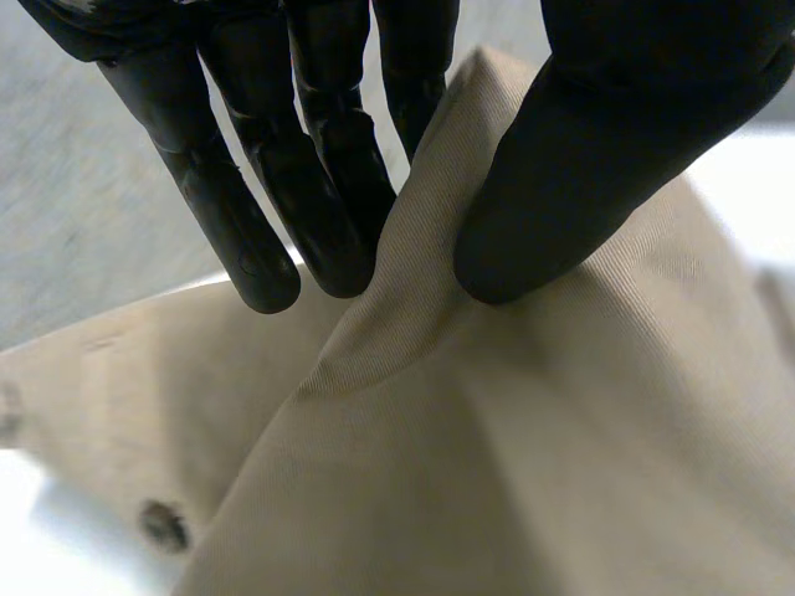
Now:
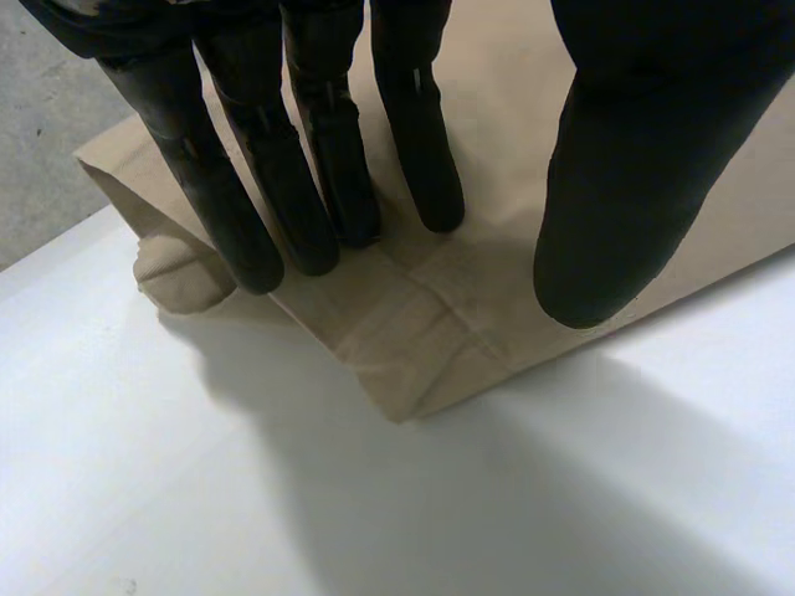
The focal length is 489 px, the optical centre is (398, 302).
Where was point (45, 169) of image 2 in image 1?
[67, 269]
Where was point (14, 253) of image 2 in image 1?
[12, 340]
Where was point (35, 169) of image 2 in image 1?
[58, 268]
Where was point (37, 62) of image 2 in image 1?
[91, 180]
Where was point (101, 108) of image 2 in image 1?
[136, 224]
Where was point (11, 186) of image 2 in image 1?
[31, 280]
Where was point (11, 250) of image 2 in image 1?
[11, 336]
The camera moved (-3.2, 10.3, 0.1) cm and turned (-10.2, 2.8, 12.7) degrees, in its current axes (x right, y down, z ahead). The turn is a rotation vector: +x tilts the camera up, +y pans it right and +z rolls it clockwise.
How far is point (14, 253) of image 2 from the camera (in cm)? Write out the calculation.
Match in image 1: (12, 340)
Lens distortion: small
Without the rotation = (12, 340) rotated by (10.2, -2.8, -12.7) degrees = (-14, 342)
Disparity in y = 342 − 253 = 89 px
Pixels from centre = 342 − 302 = 40 px
Depth = (focal length × move down − pixels from centre × move ahead) / disparity = (489 × 10.3 − 40 × 0.1) / 89 = (5036.7 − 4) / 89 = 5032.7 / 89 = 56.5 cm
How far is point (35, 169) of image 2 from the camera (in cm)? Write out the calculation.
Match in image 1: (58, 268)
Lens distortion: small
Without the rotation = (58, 268) rotated by (10.2, -2.8, -12.7) degrees = (7, 260)
Disparity in y = 260 − 169 = 91 px
Pixels from centre = 260 − 302 = -42 px
Depth = (focal length × move down − pixels from centre × move ahead) / disparity = (489 × 10.3 − (-42) × 0.1) / 91 = (5036.7 − (-4.2)) / 91 = 5040.9 / 91 = 55.4 cm
